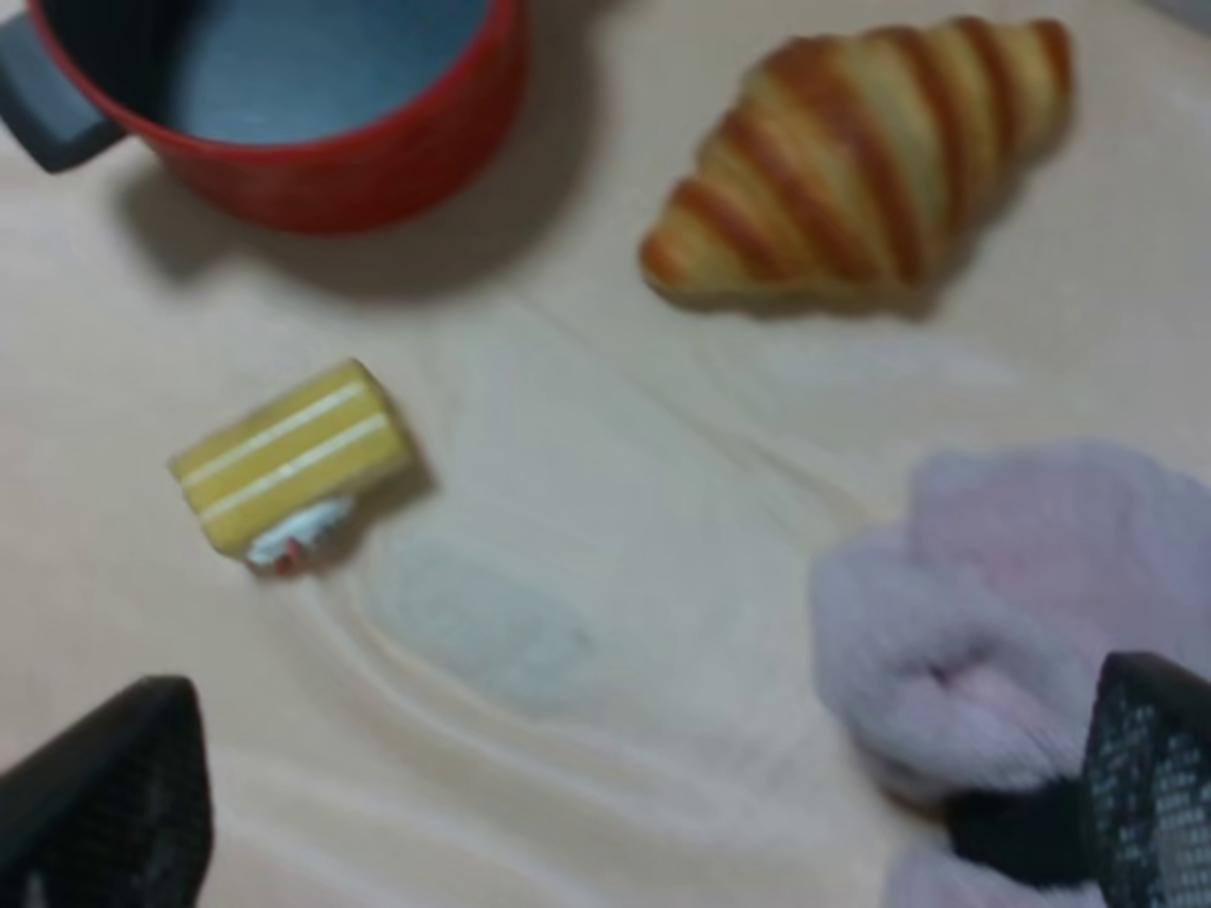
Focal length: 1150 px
Query: need width of the yellow block @ (330,439)
Write numbers in words.
Result: Three centimetres.
Query: Along its longest axis, how long is the yellow block @ (330,439)? Write numbers in words.
Result: Six centimetres.
